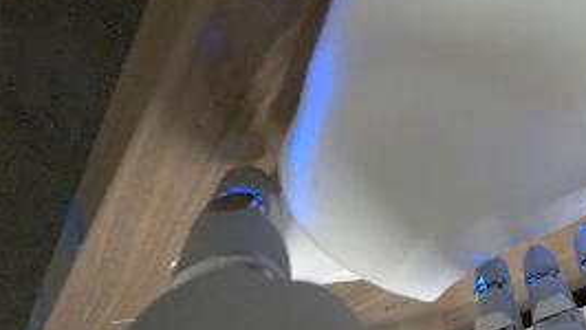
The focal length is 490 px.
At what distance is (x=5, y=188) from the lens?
0.775 meters

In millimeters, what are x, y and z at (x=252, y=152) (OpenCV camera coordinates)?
(-11, -3, 165)

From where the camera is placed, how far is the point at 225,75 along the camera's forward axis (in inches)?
5.22

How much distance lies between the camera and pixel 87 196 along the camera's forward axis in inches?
8.03

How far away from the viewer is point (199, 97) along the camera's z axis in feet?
0.457

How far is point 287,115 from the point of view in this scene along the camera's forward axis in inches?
5.85

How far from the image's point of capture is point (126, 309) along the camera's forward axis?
28.4cm

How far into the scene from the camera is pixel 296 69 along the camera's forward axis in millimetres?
133

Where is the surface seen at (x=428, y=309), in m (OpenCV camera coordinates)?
(0.144, 0.143, 0.505)

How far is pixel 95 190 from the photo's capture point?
19.2 centimetres

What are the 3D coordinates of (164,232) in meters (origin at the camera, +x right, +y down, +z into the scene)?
(-0.046, 0.025, 0.206)

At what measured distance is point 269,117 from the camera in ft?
0.488

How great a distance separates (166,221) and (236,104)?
0.071 m
